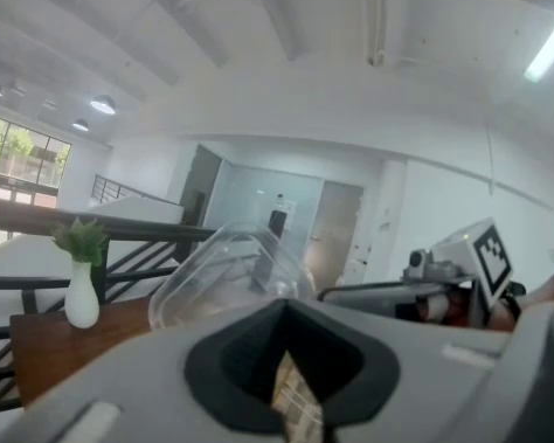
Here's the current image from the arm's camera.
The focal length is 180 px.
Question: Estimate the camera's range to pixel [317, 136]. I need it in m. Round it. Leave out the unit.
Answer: 2.0

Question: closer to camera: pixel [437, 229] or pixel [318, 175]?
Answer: pixel [437, 229]

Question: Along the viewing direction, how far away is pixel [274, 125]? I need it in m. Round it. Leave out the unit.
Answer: 2.3

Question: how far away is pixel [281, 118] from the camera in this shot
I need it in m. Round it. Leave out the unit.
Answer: 2.2

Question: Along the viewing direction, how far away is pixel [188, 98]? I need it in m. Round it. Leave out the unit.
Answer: 3.1

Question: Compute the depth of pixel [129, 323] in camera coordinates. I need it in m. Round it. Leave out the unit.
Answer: 0.5

